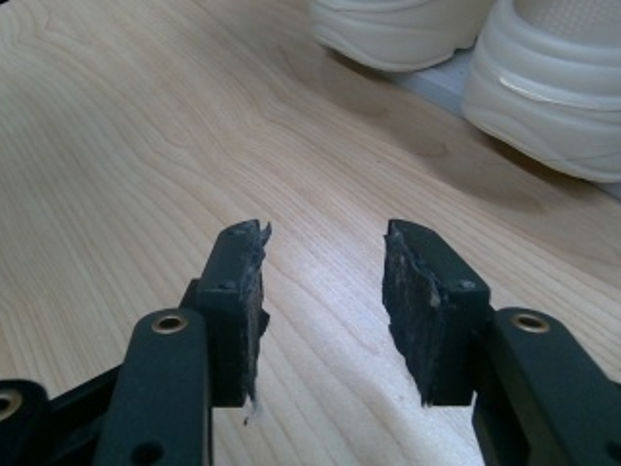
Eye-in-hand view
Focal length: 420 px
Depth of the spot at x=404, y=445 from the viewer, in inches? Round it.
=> 5 in
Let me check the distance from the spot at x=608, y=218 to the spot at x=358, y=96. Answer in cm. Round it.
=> 13 cm
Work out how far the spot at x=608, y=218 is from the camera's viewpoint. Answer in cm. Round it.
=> 18 cm
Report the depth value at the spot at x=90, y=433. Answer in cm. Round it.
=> 6 cm
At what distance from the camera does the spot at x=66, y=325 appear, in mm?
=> 181 mm
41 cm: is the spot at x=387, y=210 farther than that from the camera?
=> no
